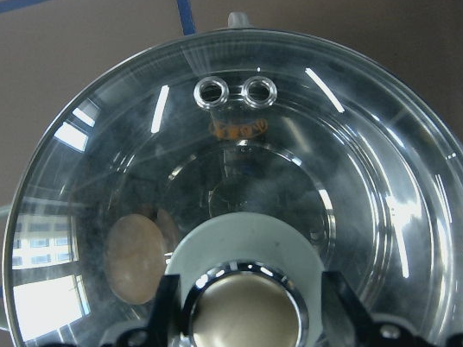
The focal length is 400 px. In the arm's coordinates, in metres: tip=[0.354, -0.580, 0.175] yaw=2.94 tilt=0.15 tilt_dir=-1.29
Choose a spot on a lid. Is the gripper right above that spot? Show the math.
Lid: at (376, 148)
Spot straight below the gripper: (251, 294)
Offset right in the image ≈ 0.065 m
Offset up in the image ≈ 0.058 m
Image right, in the arm's axes = (cos(yaw), sin(yaw)) = (cos(2.94), sin(2.94)) = (-0.980, 0.200)
Image up, in the arm's axes = (-sin(yaw), cos(yaw)) = (-0.200, -0.980)
Move = offset right × image right + offset up × image up = 0.065 × (-0.980, 0.200) + 0.058 × (-0.200, -0.980) = (-0.075, -0.044) m
Goal = tip + move = (0.354, -0.580) + (-0.075, -0.044) = (0.279, -0.624) m
Distance to move = √((-0.075)² + (-0.044)²) = 0.087 m
Lined up (within 0.02 m)? 0.087 ≥ 0.02, so no
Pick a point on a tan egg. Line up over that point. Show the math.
Tan egg: at (136, 243)
Spot straight below the gripper: (251, 294)
Offset right in the image ≈ -0.064 m
Offset up in the image ≈ 0.008 m
Image right, in the arm's axes = (cos(yaw), sin(yaw)) = (cos(2.94), sin(2.94)) = (-0.980, 0.200)
Image up, in the arm's axes = (-sin(yaw), cos(yaw)) = (-0.200, -0.980)
Move = offset right × image right + offset up × image up = -0.064 × (-0.980, 0.200) + 0.008 × (-0.200, -0.980) = (0.061, -0.021) m
Goal = tip + move = (0.354, -0.580) + (0.061, -0.021) = (0.415, -0.601) m
Distance to move = √(0.061² + (-0.021)²) = 0.065 m
Lined up before moving (within 0.02 m)? 0.065 ≥ 0.02, so no
